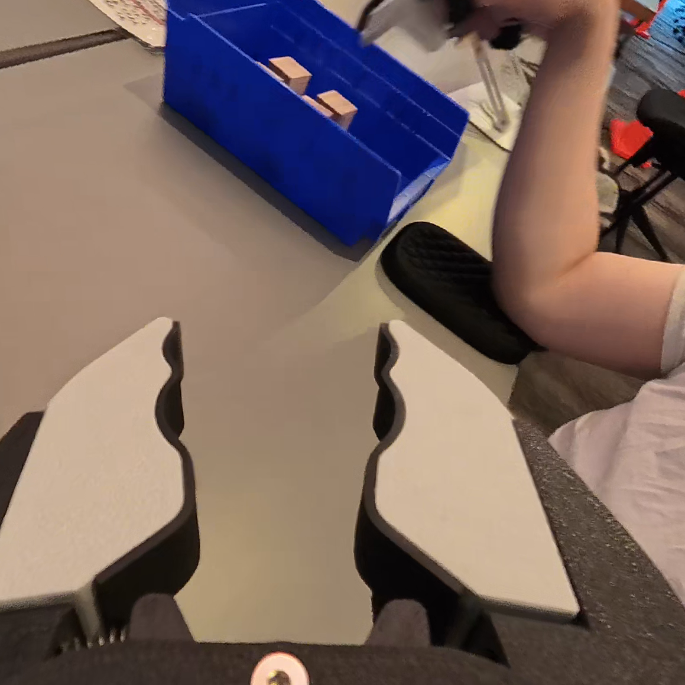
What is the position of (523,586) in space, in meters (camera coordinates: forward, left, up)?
(0.067, -0.023, -0.033)

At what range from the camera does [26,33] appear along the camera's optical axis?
466mm

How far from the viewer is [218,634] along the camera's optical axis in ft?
0.846

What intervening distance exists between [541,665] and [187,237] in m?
0.413

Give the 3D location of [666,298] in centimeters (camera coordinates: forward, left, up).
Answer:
(45.3, -27.3, 3.8)

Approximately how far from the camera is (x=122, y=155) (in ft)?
1.412

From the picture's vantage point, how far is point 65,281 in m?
0.331

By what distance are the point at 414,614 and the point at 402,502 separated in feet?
0.059

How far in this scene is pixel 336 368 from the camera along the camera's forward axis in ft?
1.338

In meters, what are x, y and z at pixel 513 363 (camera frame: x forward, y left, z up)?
(0.517, -0.169, -0.023)

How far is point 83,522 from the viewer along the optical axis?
0.065m

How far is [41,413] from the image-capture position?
8.3 centimetres

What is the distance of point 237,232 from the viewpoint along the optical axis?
17.48 inches

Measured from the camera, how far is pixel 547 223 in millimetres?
477
